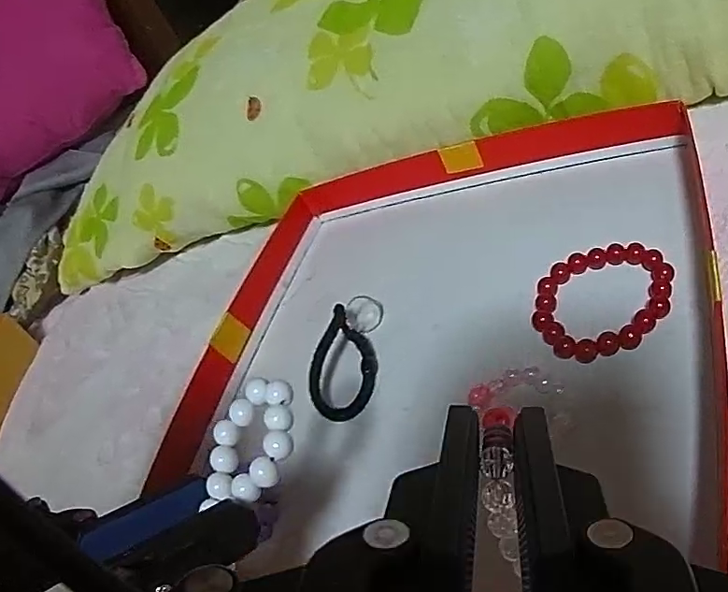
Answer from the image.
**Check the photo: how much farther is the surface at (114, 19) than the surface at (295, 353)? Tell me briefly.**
Something like 0.470 metres.

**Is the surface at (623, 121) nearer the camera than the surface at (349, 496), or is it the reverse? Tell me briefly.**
The surface at (349, 496).

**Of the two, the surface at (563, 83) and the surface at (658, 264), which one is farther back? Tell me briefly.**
The surface at (563, 83).

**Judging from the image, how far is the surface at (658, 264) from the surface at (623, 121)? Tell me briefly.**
Approximately 0.097 metres.

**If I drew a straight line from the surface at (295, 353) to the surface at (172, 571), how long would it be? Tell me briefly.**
About 0.190 metres apart.

